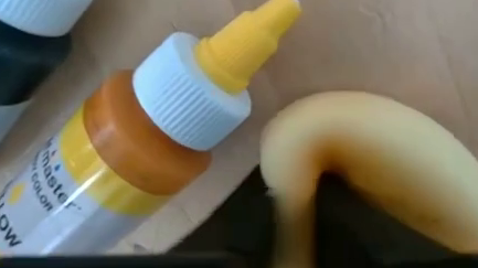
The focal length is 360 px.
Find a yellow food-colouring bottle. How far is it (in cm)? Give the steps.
Position in the image: (116, 165)
Opposite edges: (91, 97), (182, 188)
Apparent size = √((182 − 91)² + (188 − 97)²) = 129 px
True size ≈ 3.1 cm
Depth = focal length × true size / apparent size = 360 × 3.1 / 129 = 8.7 cm
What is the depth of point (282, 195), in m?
0.087
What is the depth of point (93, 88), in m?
0.111
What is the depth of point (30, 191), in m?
0.092
